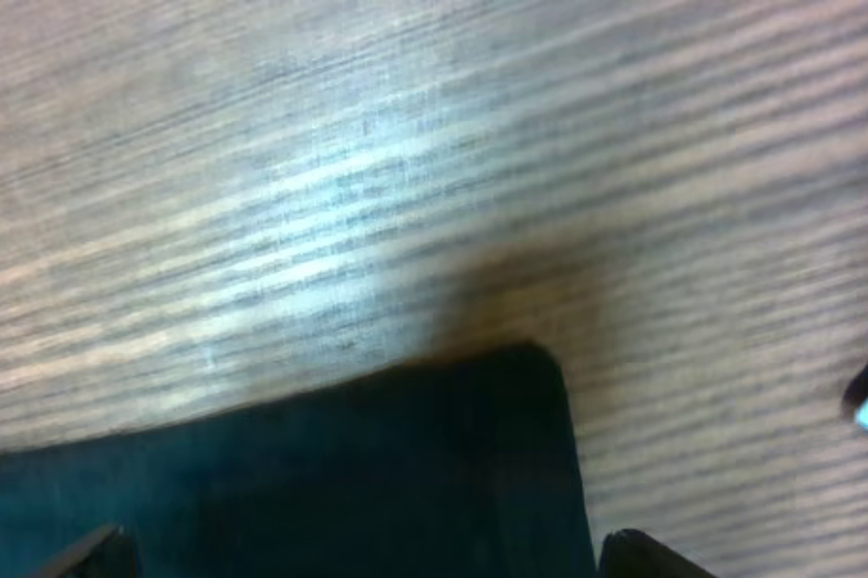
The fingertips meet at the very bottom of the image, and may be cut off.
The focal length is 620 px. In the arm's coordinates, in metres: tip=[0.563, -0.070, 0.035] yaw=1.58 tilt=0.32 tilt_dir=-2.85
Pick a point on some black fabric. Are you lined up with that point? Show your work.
Black fabric: pixel (354, 518)
Spot straight below the gripper: (383, 478)
Error right in the image ≈ -0.006 m
Error up in the image ≈ -0.009 m
Image right, in the arm's axes = (cos(yaw), sin(yaw)) = (cos(1.58), sin(1.58)) = (-0.009, 1.000)
Image up, in the arm's axes = (-sin(yaw), cos(yaw)) = (-1.000, -0.009)
Move = error right · image right + error up · image up = -0.006 · (-0.009, 1.000) + (-0.009) · (-1.000, -0.009) = (0.009, -0.006) m
Target = tip + move = (0.563, -0.070) + (0.009, -0.006) = (0.572, -0.076) m
Length of the move = √(0.009² + (-0.006)²) = 0.011 m
Lined up (within 0.02 m)? 0.011 < 0.02, so yes
